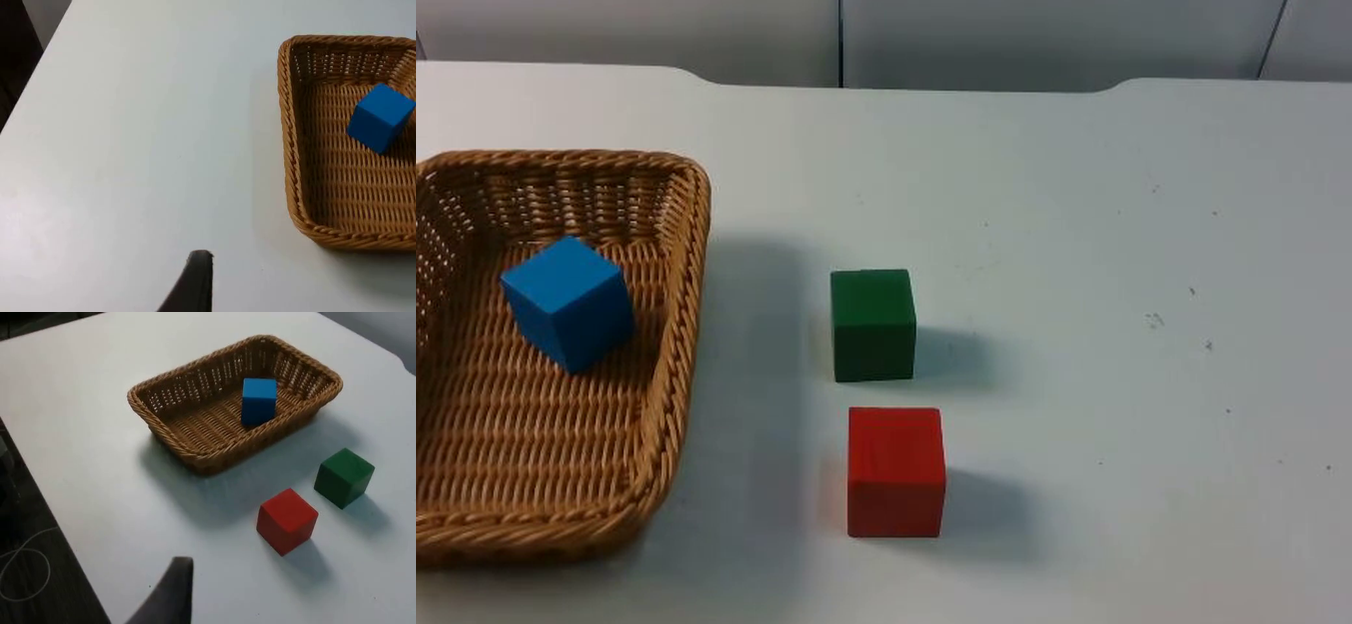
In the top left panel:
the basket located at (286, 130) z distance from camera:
45.4 cm.
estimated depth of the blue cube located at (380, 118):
45.7 cm.
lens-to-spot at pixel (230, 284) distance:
41.1 cm.
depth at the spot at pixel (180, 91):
58.8 cm.
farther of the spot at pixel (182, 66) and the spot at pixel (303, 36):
The spot at pixel (182, 66).
